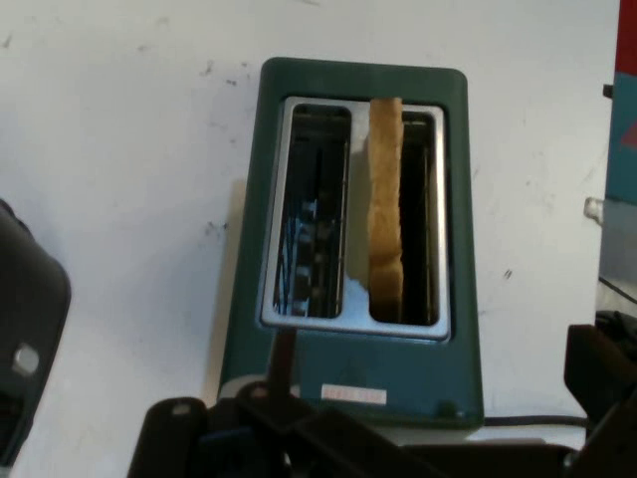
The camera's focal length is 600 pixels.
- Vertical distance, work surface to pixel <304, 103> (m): 0.155
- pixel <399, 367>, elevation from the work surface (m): 0.155
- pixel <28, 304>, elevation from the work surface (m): 0.060
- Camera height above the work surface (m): 0.435
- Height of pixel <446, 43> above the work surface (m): 0.000
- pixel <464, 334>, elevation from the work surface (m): 0.154
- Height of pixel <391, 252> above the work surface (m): 0.186
